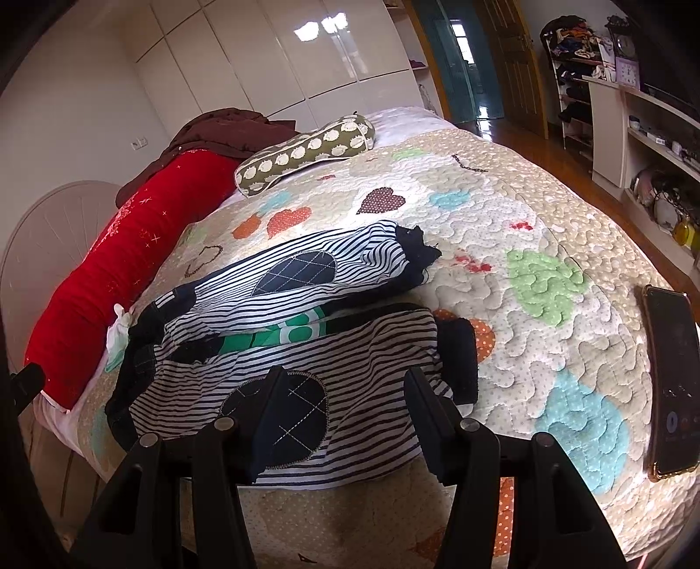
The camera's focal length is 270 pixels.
Is the distance from the camera to pixel column 427, row 260 smaller than the distance from the camera to pixel column 210, row 313?
yep
Is pixel column 208, row 293 or pixel column 447, row 227 the nearer one?
pixel column 447, row 227
How far is pixel column 385, row 349 from where the picture was taken?
7.1 inches
Between pixel column 427, row 260 and pixel column 298, row 133, how far is it?
35.7 inches
As seen in the photo, which lies farther from the camera: pixel column 298, row 133 or pixel column 568, row 357?
pixel column 298, row 133
What is the distance between pixel column 385, row 349 and pixel column 210, row 313, measured point to point?
8.0 inches
What is the direct line distance between pixel column 208, row 293 and pixel column 568, row 357?
16.1 inches
